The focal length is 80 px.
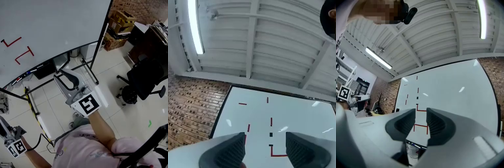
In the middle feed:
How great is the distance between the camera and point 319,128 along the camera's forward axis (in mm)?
430

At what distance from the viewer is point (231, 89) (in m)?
0.704

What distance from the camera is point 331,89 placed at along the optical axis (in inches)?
69.26

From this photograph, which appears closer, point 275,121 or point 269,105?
point 275,121

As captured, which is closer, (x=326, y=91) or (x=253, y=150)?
(x=253, y=150)

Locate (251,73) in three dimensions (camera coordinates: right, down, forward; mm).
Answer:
(-22, -271, 2012)

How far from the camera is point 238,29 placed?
1.438m

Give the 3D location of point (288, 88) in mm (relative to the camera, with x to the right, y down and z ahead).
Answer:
(907, 107, 1809)

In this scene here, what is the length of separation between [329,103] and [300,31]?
1381mm

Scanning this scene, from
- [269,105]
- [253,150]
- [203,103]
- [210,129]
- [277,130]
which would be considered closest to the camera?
[253,150]

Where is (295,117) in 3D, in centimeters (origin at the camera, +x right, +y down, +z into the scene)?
(35.0, 26.2, 51.9)

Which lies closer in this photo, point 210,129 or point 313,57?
point 210,129

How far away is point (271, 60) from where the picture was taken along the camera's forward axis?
173.7 centimetres

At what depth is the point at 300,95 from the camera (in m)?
1.661

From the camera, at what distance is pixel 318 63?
4.391ft

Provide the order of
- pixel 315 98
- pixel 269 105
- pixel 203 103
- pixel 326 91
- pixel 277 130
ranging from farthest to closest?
pixel 326 91 → pixel 315 98 → pixel 203 103 → pixel 269 105 → pixel 277 130

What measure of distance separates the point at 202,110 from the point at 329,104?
1964 mm

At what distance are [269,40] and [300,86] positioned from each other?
1507mm

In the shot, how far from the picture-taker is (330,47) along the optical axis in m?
1.032

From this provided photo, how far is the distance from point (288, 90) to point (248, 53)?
1253 millimetres

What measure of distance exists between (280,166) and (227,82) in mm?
1794

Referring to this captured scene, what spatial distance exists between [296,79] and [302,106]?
1568 mm

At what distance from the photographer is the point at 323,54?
118.9 cm
